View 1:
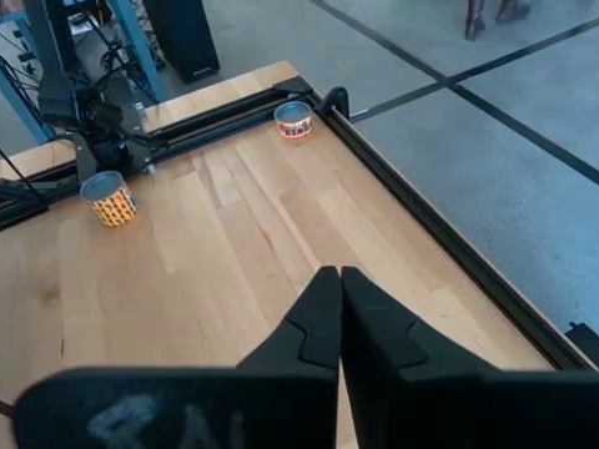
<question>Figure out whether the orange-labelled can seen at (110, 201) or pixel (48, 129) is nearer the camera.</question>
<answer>the orange-labelled can seen at (110, 201)</answer>
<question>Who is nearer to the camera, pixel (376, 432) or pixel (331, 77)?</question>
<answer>pixel (376, 432)</answer>
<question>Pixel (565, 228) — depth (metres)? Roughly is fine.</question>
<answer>about 1.5 m</answer>
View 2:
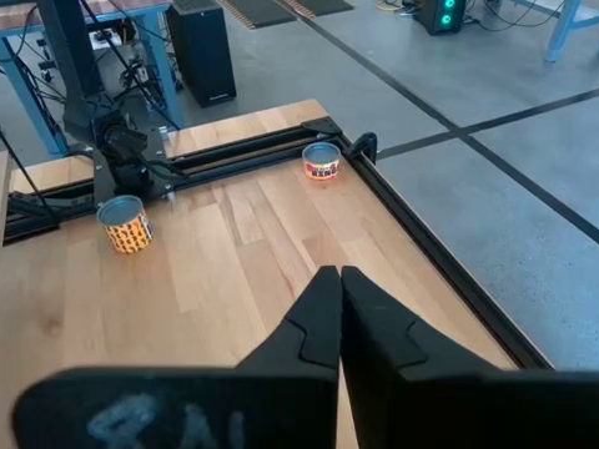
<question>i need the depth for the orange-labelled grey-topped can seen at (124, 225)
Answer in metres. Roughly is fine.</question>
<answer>about 0.6 m</answer>
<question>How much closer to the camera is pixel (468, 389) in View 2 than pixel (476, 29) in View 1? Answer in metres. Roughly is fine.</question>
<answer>2.6 m</answer>
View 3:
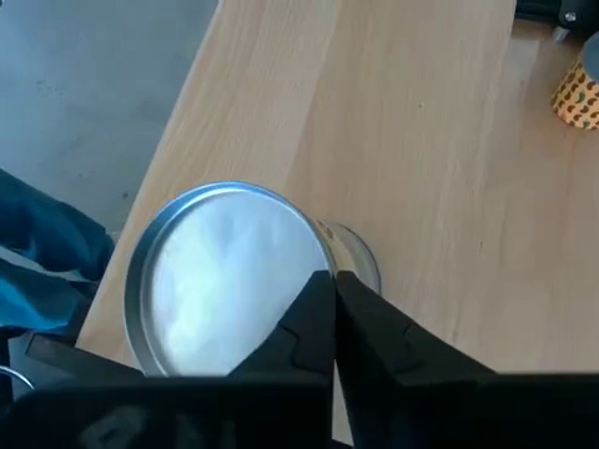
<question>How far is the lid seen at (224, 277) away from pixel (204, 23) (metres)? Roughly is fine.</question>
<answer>about 1.6 m</answer>
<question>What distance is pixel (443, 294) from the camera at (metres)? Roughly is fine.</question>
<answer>about 0.2 m</answer>
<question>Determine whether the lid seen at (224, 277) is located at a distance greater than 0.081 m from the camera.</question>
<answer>yes</answer>
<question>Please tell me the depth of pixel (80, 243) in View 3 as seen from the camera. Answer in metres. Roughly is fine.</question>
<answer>about 1.1 m</answer>
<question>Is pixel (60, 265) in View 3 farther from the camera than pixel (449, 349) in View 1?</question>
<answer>yes</answer>
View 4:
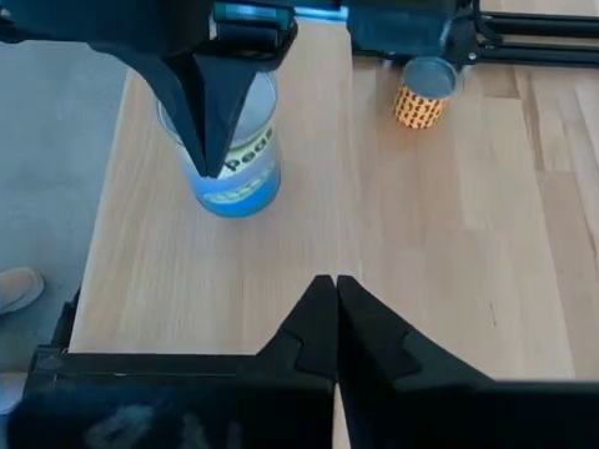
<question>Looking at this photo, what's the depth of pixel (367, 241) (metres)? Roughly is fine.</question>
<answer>about 0.5 m</answer>
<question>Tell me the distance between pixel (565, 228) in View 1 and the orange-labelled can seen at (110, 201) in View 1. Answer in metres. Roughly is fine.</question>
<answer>about 1.6 m</answer>
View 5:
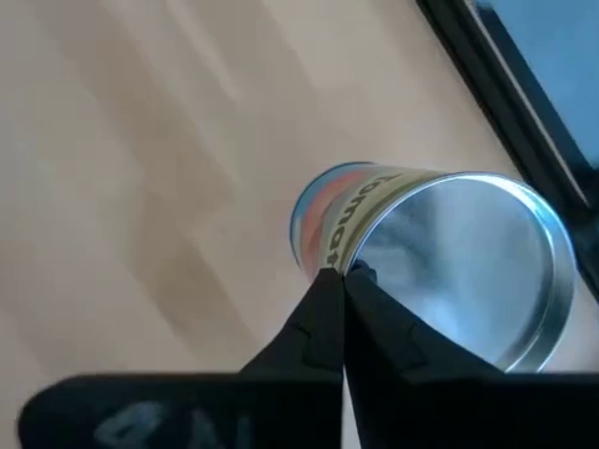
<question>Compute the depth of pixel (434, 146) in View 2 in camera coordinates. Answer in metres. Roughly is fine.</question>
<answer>about 2.2 m</answer>
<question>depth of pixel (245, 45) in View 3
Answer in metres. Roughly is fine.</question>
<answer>about 0.3 m</answer>
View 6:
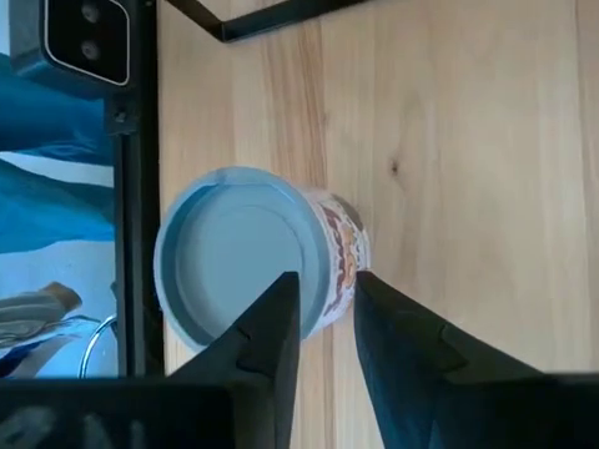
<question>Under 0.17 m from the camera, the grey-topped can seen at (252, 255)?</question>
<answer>yes</answer>
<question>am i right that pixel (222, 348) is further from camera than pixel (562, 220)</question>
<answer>no</answer>
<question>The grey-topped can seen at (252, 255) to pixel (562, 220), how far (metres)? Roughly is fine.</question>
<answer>about 0.1 m</answer>
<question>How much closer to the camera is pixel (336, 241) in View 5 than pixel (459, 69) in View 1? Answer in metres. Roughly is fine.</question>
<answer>2.2 m</answer>
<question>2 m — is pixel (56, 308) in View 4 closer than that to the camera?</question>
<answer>yes</answer>
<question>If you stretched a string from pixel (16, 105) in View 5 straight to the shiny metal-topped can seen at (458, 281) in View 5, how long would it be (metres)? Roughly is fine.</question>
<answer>about 0.3 m</answer>
